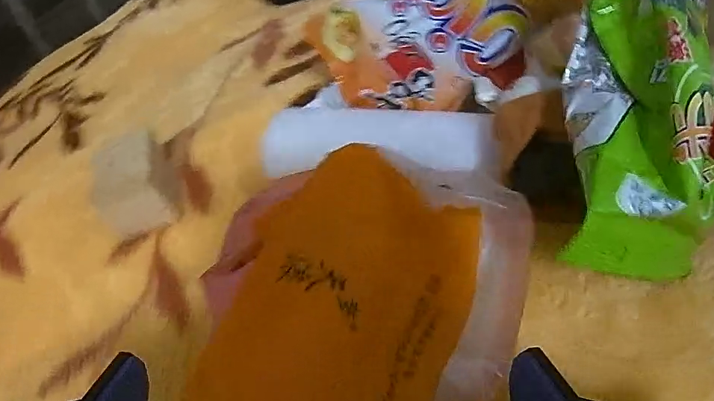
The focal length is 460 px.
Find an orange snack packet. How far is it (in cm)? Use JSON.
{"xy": [313, 381], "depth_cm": 10.1}
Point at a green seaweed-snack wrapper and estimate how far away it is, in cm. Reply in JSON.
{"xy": [641, 82], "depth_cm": 10.1}
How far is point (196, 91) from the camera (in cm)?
28.5
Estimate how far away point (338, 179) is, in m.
0.13
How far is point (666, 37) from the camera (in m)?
0.09
